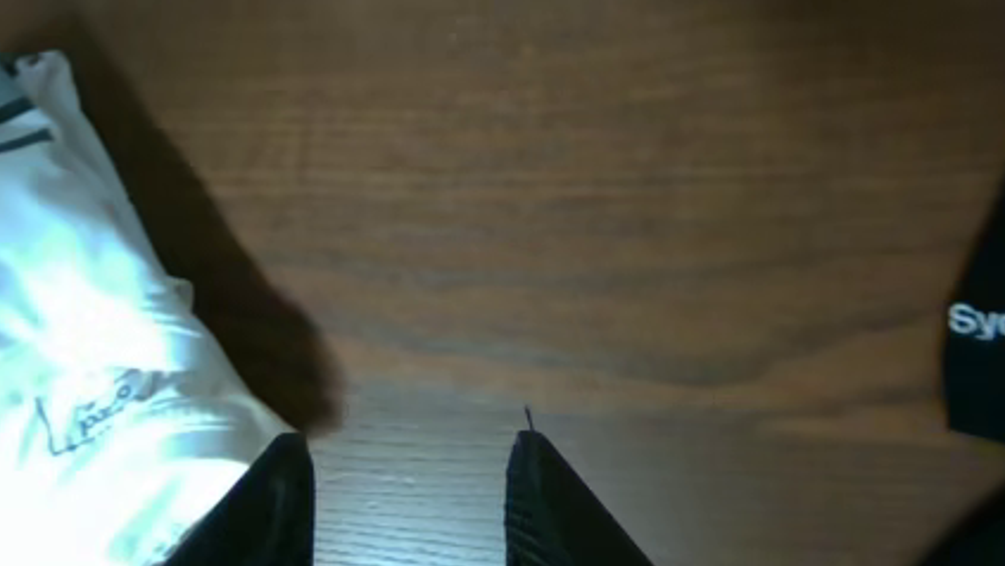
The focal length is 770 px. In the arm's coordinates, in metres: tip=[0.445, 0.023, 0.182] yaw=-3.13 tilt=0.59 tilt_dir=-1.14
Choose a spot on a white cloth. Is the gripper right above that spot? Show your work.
White cloth: at (34, 429)
Going straight down, the gripper lands at: (553, 363)
Offset right in the picture ≈ -0.176 m
Offset up in the picture ≈ -0.024 m
Picture right, in the arm's axes = (cos(yaw), sin(yaw)) = (cos(-3.13), sin(-3.13)) = (-1.000, -0.012)
Picture up, in the arm's axes = (-sin(yaw), cos(yaw)) = (0.012, -1.000)
Move = offset right * picture right + offset up * picture up = -0.176 * (-1.000, -0.012) + (-0.024) * (0.012, -1.000) = (0.176, 0.026) m
Goal = tip + move = (0.445, 0.023) + (0.176, 0.026) = (0.621, 0.049) m
Distance to move = sqrt(0.176^2 + 0.026^2) = 0.178 m
Lined up (within 0.02 m)? 0.178 >= 0.02, so no
